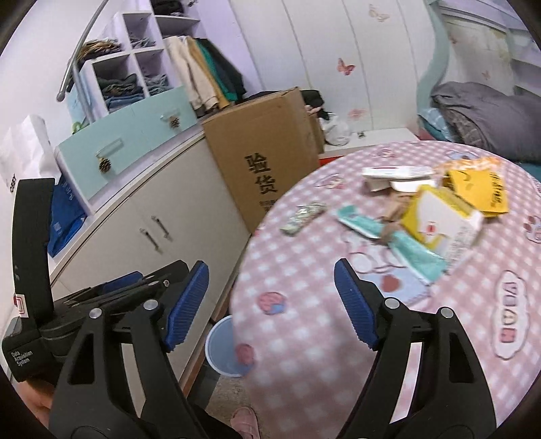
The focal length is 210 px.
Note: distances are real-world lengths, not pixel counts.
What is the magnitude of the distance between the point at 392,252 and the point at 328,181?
18.3 cm

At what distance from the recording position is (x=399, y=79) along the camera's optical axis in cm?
102.9

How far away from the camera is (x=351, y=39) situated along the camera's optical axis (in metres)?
0.967

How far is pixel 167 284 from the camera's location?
0.421 feet

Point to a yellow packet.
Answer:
(480, 192)

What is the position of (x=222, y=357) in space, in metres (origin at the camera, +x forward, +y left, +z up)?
(0.625, 0.189, -0.570)

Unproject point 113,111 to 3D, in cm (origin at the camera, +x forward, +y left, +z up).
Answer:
(59.8, 64.6, 39.4)

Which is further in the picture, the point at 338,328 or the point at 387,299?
the point at 338,328

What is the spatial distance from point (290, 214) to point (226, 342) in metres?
0.665

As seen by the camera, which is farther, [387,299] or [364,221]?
[364,221]

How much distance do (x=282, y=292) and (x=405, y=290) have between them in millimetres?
124

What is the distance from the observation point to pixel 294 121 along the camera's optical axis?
792 mm

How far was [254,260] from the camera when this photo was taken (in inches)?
9.95

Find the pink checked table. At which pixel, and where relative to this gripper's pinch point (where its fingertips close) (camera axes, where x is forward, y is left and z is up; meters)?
(304, 338), offset (0.024, -0.027, -0.076)

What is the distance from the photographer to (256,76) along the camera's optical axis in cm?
127.3

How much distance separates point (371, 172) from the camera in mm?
261

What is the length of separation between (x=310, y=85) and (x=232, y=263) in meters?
1.275

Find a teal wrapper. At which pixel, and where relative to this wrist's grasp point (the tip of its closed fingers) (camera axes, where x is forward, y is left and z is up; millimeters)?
(365, 223), offset (99, -109, 18)

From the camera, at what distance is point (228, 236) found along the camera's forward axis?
110.6 centimetres

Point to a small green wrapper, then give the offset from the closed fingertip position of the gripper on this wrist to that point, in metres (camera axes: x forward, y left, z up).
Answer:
(303, 213), offset (0.168, -0.043, 0.029)

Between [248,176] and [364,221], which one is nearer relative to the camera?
[364,221]
